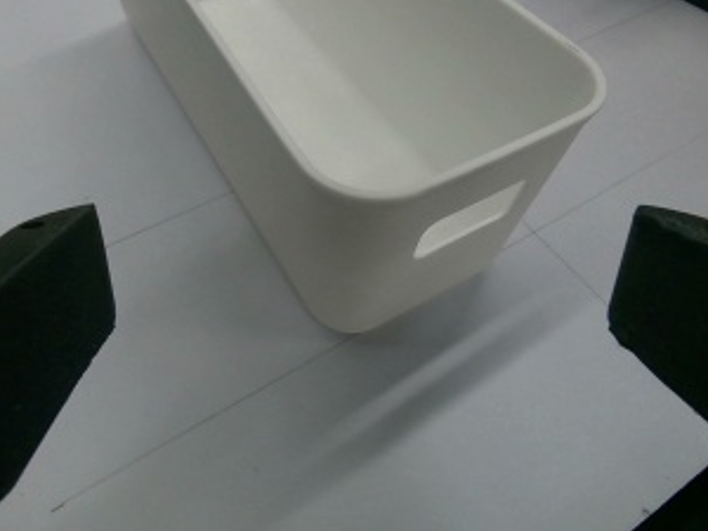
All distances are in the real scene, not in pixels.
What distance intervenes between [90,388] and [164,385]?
0.091 ft

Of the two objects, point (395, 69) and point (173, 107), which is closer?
point (395, 69)

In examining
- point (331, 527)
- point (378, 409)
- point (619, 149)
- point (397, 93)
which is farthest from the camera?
point (619, 149)

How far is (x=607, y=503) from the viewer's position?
0.180 meters

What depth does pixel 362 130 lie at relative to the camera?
0.872 feet

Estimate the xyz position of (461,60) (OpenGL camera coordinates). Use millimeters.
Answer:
(42, 80, -201)

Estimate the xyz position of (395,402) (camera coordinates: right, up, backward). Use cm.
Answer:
(1.5, -5.2, -19.4)

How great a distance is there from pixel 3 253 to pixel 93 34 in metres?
0.294

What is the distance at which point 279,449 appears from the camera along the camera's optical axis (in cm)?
18.2

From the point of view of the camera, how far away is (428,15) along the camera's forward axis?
0.208 metres

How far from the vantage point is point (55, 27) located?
1.000 ft

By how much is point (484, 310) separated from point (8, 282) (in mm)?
183

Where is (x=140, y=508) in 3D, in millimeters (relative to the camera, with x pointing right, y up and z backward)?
(-72, -82, -169)

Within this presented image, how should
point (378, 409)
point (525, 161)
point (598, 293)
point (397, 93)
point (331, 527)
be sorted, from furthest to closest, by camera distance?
point (397, 93), point (598, 293), point (378, 409), point (331, 527), point (525, 161)

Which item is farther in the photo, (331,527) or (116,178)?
(116,178)

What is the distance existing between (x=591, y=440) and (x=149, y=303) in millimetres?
180

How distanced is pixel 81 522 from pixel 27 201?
5.87 inches

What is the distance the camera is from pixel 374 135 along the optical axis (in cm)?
26.5

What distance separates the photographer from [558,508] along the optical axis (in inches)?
6.99

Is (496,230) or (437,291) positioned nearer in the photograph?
(496,230)

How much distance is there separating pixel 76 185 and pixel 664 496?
0.276 m

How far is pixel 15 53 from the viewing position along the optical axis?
29.0cm

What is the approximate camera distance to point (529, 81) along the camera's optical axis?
0.579 ft
